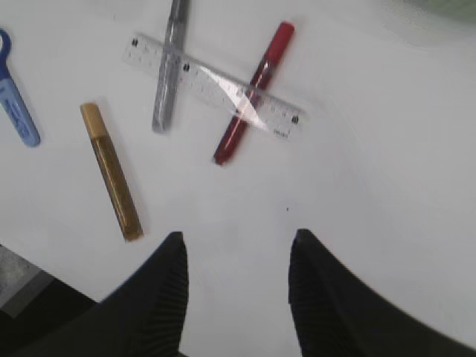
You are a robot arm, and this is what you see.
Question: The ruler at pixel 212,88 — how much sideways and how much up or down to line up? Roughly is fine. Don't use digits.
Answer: Left: sixteen millimetres, up: six millimetres

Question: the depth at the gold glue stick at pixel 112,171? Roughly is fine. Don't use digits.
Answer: Three hundred twenty millimetres

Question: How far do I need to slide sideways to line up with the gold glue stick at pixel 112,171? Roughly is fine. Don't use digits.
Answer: Left: one hundred four millimetres

